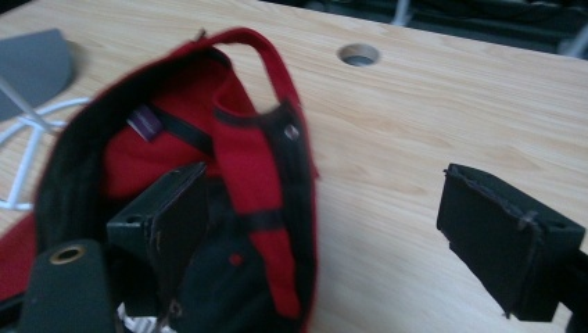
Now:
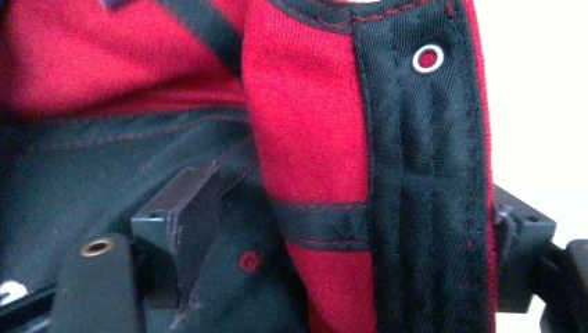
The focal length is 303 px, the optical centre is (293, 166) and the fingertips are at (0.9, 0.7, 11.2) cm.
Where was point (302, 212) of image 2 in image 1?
[253, 217]
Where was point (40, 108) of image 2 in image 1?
[120, 194]
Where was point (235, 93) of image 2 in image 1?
[216, 169]
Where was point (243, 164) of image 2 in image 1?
[225, 203]
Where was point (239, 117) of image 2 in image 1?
[220, 182]
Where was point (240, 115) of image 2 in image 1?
[220, 181]
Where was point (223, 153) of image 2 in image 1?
[214, 199]
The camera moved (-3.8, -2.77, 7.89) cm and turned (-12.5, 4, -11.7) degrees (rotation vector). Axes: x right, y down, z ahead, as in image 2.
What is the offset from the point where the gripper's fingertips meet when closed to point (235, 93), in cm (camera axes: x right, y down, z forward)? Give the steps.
In image 1: (216, 169)
Lens distortion: small
With the camera's turn undone = (216, 169) rotated by (12.5, -4, 11.7) degrees = (199, 83)
Disparity in x = 199 − 235 = -36 px
Pixels from centre = 199 − 293 = -94 px
Depth = (focal length × move right − pixels from centre × move ahead) ÷ disparity = (303 × (-3.8) − (-94) × 7.89) ÷ (-36) = (-1151.4 − (-741.66)) ÷ (-36) = -409.74 ÷ (-36) = 11.4 cm
Right of the camera = (x − centre x) × depth ÷ focal length = (235 − 293) × 11.4 ÷ 303 = -2.2 cm
Down from the camera = (y − centre y) × depth ÷ focal length = (93 − 166) × 11.4 ÷ 303 = -2.7 cm
Offset = (right, down, depth) − fingertips = (-2.2, -2.7, 11.4) − (0.9, 0.7, 11.2) = (-3.1, -3.4, 0.2) cm
Is that point where the fingertips would close? no
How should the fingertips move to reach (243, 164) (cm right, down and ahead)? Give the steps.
In image 1: (225, 203)
Lens distortion: small
With the camera's turn undone = (225, 203) rotated by (12.5, -4, 11.7) degrees = (203, 120)
Disparity in y = 120 − 164 = -44 px
Pixels from centre = 120 − 166 = -46 px
Depth = (focal length × move down − pixels from centre × move ahead) ÷ disparity = (303 × (-2.77) − (-46) × 7.89) ÷ (-44) = (-839.31 − (-362.94)) ÷ (-44) = -476.37 ÷ (-44) = 10.8 cm
Right of the camera = (x − centre x) × depth ÷ focal length = (243 − 293) × 10.8 ÷ 303 = -1.8 cm
Down from the camera = (y − centre y) × depth ÷ focal length = (164 − 166) × 10.8 ÷ 303 = -0.1 cm
Offset = (right, down, depth) − fingertips = (-1.8, -0.1, 10.8) − (0.9, 0.7, 11.2) = (-2.7, -0.8, -0.4) cm
Is that point where the fingertips would close? maybe
